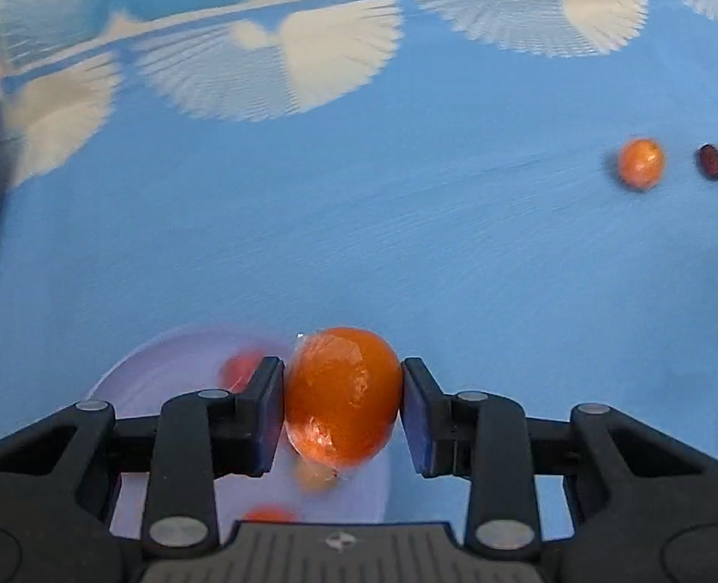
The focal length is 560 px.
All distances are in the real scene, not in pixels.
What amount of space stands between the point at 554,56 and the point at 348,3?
220 mm

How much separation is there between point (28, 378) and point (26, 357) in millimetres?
18

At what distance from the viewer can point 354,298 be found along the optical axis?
37.8 centimetres

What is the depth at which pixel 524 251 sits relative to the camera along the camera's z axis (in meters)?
0.38

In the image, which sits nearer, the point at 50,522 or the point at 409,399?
the point at 50,522

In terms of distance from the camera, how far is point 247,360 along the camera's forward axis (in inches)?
13.09

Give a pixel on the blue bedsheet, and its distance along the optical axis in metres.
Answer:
(436, 223), 0.402 metres

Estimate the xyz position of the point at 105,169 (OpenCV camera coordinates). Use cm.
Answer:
(-23.1, -10.7, 46.1)

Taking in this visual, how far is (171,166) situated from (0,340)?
0.21 m

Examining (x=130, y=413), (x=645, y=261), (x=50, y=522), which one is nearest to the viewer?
(x=50, y=522)

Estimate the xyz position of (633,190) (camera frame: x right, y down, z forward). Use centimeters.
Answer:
(21.9, -7.6, 39.9)

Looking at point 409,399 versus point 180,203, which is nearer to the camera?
point 409,399

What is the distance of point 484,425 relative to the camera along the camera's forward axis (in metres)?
0.10

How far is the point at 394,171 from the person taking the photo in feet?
1.41

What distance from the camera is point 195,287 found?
392 millimetres

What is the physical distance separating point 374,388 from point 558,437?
0.05m

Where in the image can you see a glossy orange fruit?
(343, 395)

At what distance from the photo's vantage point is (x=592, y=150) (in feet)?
1.39

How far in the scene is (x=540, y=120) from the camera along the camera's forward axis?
443mm
